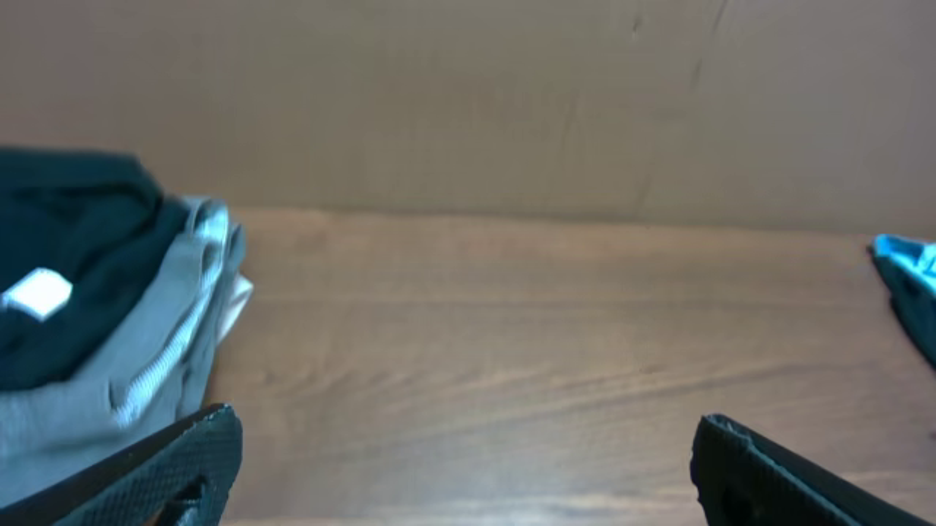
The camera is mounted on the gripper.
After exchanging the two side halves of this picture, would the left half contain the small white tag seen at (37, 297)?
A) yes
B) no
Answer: B)
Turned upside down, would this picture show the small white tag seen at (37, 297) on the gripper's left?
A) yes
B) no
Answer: B)
